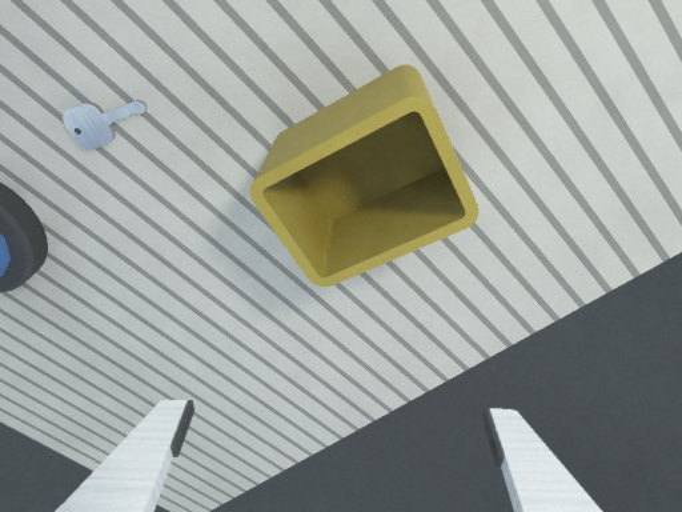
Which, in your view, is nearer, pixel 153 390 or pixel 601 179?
pixel 601 179

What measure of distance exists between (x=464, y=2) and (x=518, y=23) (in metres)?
0.031

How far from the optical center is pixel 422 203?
0.260 metres

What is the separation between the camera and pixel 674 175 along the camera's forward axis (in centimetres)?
28.0

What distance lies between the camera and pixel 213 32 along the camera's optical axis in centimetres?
25.2

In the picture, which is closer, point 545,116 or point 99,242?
point 545,116

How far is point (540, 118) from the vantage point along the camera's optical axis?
0.266 metres

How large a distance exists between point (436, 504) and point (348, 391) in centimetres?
195.6

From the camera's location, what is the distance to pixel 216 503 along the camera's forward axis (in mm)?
507

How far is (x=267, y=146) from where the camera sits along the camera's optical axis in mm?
284

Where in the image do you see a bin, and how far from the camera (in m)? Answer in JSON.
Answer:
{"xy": [364, 180], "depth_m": 0.290}

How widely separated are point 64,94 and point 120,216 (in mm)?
82

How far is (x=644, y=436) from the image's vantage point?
5.659 ft

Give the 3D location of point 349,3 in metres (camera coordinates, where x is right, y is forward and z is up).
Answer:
(0.004, 0.240, 0.131)

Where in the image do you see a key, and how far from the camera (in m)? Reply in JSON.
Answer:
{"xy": [97, 122], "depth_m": 0.278}

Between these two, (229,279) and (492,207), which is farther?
(229,279)

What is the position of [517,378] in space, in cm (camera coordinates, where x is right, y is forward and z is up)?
(60.7, 159.8, -41.9)

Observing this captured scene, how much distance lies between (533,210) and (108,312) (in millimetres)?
322

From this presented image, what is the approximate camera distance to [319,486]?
6.613ft
